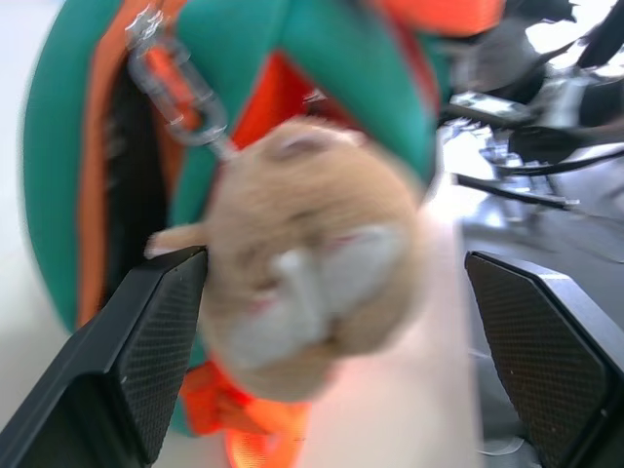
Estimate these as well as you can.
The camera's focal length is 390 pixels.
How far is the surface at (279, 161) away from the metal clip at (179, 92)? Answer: about 1.4 inches
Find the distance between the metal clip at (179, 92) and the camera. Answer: about 4.0 inches
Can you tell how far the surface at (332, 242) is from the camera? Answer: about 3.5 inches
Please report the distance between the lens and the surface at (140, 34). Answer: about 4.1 inches
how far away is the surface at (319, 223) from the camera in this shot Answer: about 3.5 inches
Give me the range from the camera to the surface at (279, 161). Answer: about 3.6 inches
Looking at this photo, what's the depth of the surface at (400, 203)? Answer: about 3.6 inches
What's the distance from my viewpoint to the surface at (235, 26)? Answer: about 4.1 inches
